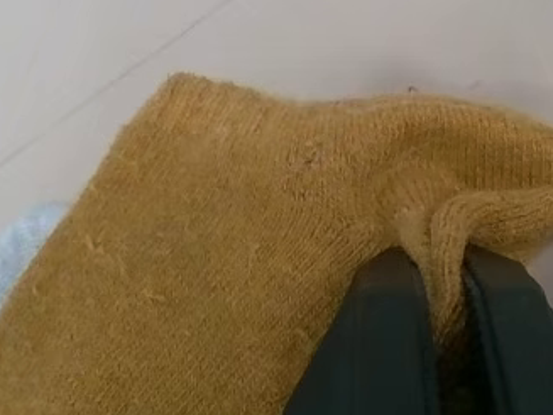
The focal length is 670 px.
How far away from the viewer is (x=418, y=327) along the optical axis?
0.070 m

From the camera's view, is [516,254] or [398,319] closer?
[398,319]

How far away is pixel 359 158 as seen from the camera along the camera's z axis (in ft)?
0.335

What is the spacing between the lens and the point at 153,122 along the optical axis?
0.125 meters

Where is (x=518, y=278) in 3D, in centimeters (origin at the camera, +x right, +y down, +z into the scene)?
(2.8, 0.8, 7.5)

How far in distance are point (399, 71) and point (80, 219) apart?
8.2 cm

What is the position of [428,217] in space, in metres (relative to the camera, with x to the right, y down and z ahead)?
(0.022, 0.001, 0.092)

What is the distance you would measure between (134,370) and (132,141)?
0.044 metres

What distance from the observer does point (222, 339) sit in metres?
0.098

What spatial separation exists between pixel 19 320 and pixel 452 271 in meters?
0.072

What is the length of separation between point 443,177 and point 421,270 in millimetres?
24

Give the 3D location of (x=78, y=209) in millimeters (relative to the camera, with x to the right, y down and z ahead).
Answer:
(-34, 0, 122)

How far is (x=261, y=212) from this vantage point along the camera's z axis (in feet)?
0.351

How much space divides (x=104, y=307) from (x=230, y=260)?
0.021 meters

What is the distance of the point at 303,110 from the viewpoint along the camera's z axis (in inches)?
4.43

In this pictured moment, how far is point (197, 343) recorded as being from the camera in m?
0.099

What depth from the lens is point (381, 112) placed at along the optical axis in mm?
103

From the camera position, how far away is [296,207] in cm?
10.4

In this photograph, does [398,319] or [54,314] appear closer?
[398,319]

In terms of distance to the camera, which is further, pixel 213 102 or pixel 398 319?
pixel 213 102

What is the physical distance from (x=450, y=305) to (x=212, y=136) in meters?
0.057
